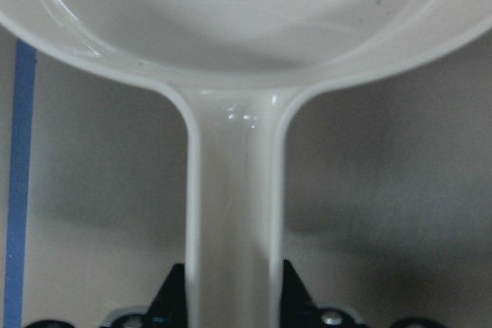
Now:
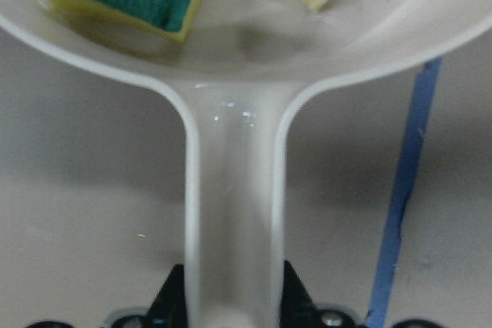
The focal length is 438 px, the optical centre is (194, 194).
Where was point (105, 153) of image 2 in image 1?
hidden
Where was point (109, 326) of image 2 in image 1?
on the gripper
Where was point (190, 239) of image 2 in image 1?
moved
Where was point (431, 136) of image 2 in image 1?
out of view
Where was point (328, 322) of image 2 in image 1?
on the gripper
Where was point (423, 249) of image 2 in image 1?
out of view
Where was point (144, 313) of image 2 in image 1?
on the gripper
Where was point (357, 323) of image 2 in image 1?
on the gripper
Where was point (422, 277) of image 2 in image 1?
out of view
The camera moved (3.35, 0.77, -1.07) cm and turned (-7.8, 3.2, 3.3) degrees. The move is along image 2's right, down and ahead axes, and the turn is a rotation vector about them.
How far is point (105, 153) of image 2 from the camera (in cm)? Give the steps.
Same point in image 1: hidden, so can't triangulate
Depth: about 21.6 cm
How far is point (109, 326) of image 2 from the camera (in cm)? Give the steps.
Same point in image 1: it moves with the camera, so can't triangulate
Depth: about 10.5 cm
